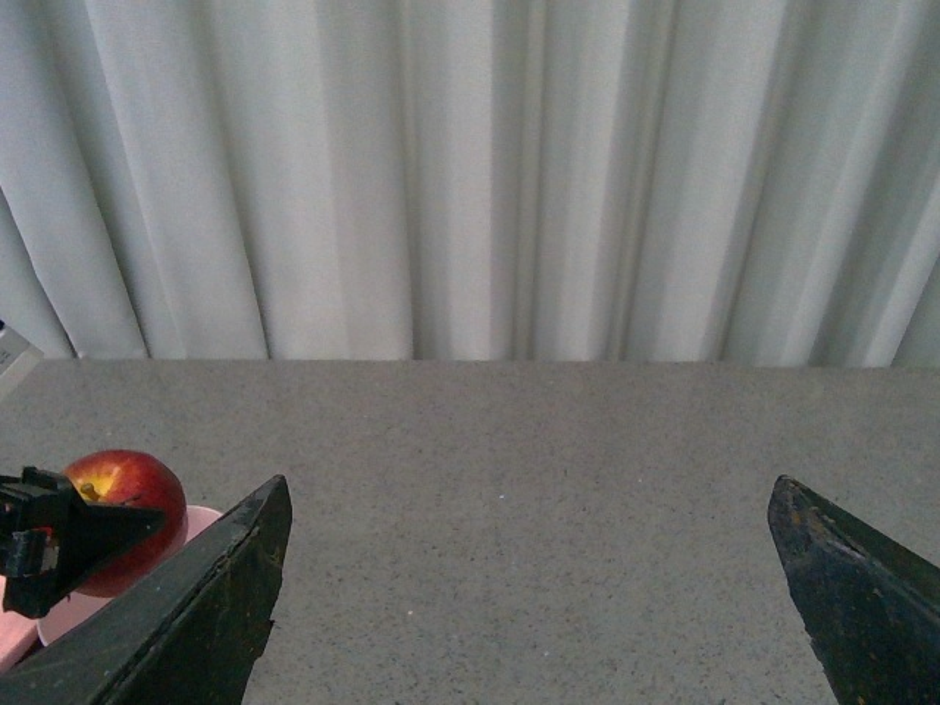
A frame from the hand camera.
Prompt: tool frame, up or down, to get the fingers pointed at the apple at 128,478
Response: Down.

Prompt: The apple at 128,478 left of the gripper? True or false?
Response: True.

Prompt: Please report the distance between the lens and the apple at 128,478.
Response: 13.0 inches.

